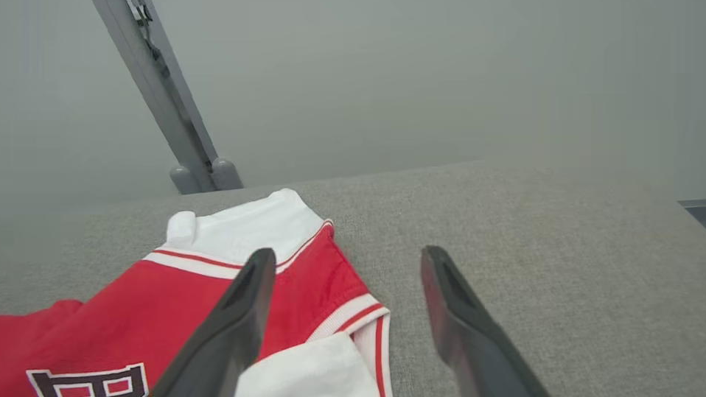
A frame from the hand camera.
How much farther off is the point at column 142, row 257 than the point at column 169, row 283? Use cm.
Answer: Around 4.2 cm
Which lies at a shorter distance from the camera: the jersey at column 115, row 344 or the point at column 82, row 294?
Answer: The jersey at column 115, row 344
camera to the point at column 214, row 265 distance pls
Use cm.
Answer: Around 25.8 cm
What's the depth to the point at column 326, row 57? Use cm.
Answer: Around 52.4 cm
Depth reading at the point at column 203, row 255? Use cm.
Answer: Around 26.7 cm
